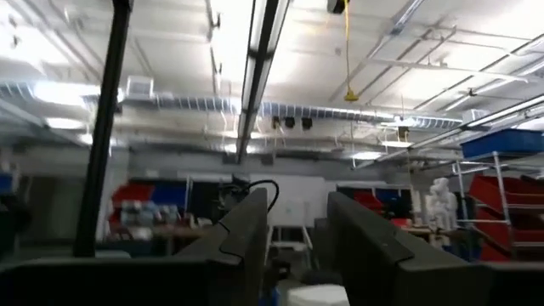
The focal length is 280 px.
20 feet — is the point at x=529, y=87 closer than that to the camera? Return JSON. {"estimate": true}
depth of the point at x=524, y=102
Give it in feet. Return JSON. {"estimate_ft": 11.6}
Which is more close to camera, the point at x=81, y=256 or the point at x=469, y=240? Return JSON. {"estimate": "point at x=81, y=256"}
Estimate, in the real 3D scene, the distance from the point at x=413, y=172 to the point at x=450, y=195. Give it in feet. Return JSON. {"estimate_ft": 8.1}
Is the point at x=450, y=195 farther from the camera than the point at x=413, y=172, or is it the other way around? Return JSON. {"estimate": "point at x=413, y=172"}
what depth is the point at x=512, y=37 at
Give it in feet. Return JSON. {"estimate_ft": 9.1}
